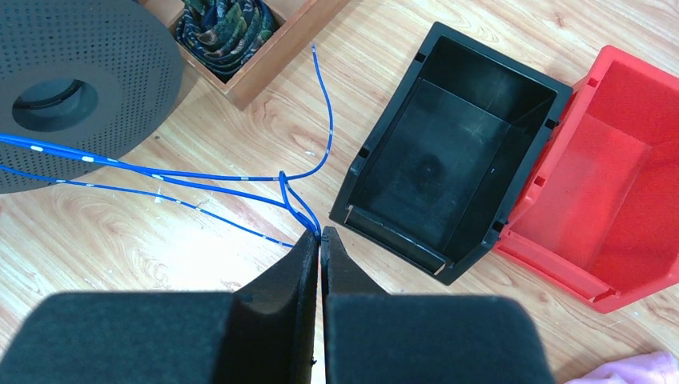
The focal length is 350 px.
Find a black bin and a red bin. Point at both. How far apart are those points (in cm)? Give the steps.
Black bin: at (448, 152), depth ≈ 33.7 cm
Red bin: at (617, 177), depth ≈ 32.8 cm
Gap in the image plane ≈ 16.2 cm
Depth gap = 33.7 - 32.8 = 0.9 cm
Total distance = √(gap in the image plane² + depth gap²) = √(16.2² + 0.9²) = 16.2 cm
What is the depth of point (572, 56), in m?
0.35
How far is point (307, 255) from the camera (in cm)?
10.6
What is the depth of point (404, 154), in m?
0.34
